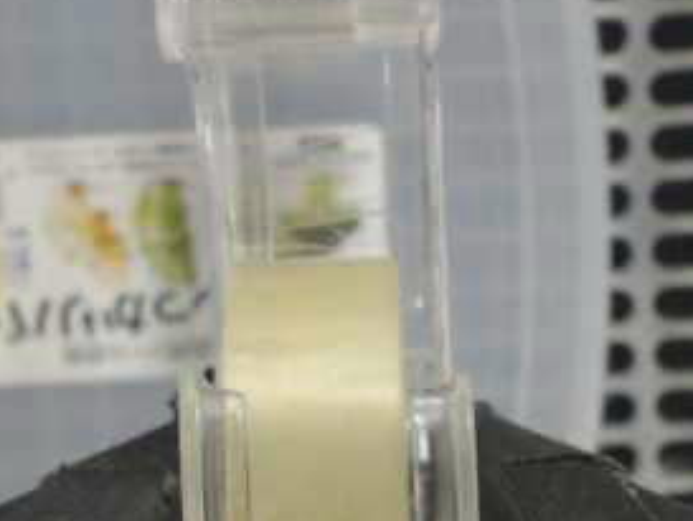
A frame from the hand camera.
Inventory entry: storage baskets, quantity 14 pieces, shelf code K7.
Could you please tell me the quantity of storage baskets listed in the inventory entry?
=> The entry lists 14 pieces.
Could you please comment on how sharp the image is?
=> It is rather blurry and low in detail.
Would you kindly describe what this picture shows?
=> A pale yellow strip-like area sits between clear plastic parts in front of a blurry card with colourful pictures and handwriting, with a light gridded surface behind and a white panel with dark holes at the right.
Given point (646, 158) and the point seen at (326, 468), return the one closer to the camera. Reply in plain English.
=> The point seen at (326, 468).
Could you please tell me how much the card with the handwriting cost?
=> The photo can't show its price.
